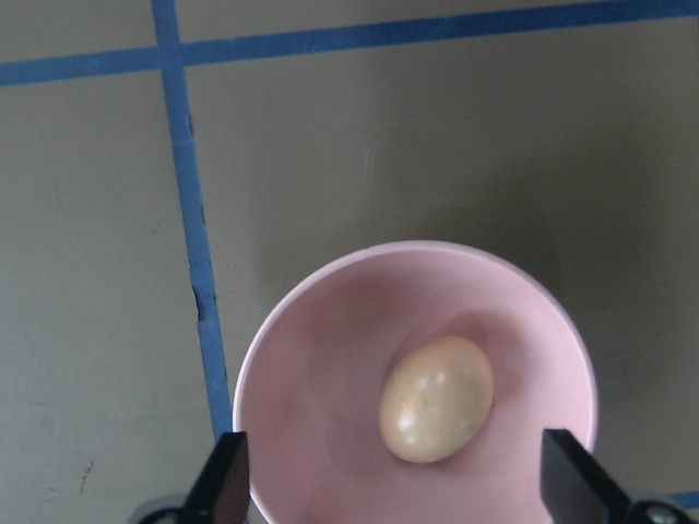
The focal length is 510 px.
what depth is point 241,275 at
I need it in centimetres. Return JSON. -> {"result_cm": 23.1}
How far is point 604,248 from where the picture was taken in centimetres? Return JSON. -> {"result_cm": 23.5}
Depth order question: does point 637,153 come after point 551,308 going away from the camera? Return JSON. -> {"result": true}
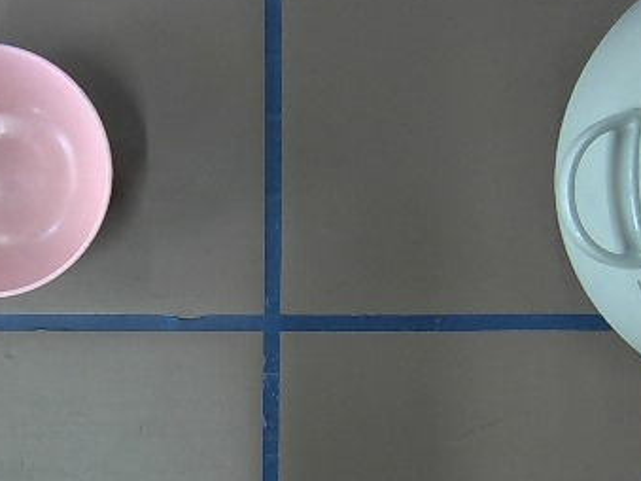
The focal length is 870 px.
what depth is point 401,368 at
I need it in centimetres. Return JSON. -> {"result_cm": 52.7}
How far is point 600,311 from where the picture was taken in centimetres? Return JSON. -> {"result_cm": 50.3}
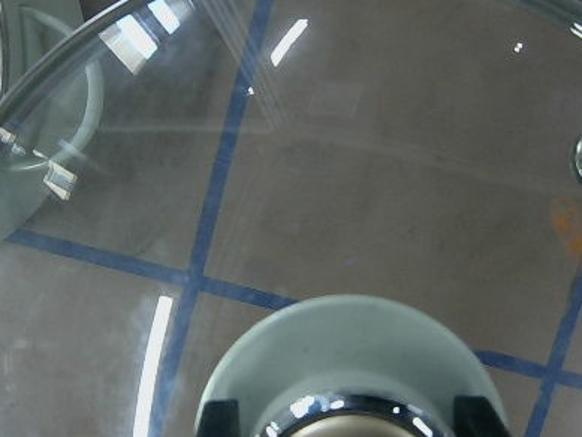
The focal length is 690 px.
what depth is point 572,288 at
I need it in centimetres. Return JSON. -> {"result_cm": 41.0}
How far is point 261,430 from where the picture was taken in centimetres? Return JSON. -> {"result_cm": 14.4}
